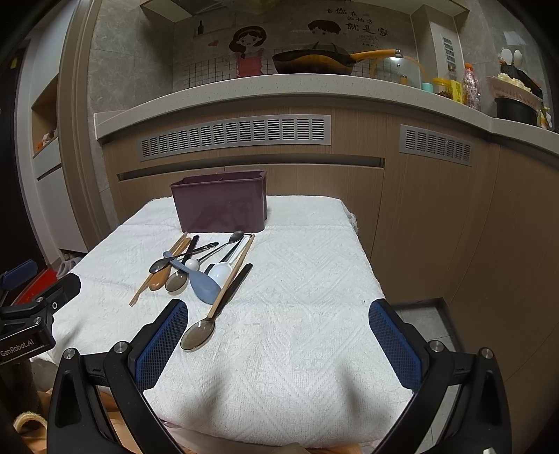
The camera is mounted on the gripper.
Pick the farther one: the surface at (384, 378) or the surface at (317, 92).

The surface at (317, 92).

Locate a long brown spoon with one point. (Use "n/a" if it's out of view.)

(210, 320)

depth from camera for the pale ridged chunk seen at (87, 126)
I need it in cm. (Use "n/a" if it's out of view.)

n/a

